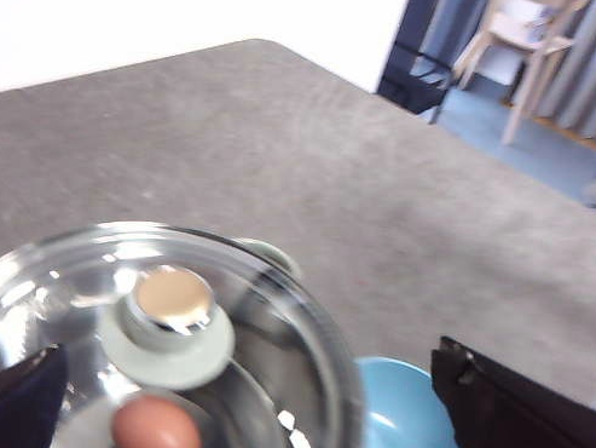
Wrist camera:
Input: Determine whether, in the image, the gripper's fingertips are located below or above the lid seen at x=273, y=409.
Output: In the image, the gripper's fingertips are above the lid seen at x=273, y=409.
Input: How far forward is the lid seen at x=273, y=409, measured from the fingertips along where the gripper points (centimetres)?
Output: Around 21.0 centimetres to go.
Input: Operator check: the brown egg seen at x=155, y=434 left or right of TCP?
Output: Left, no doubt.
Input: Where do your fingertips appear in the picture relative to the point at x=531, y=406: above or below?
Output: In the picture, the fingertips are above the point at x=531, y=406.
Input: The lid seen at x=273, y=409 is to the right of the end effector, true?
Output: yep
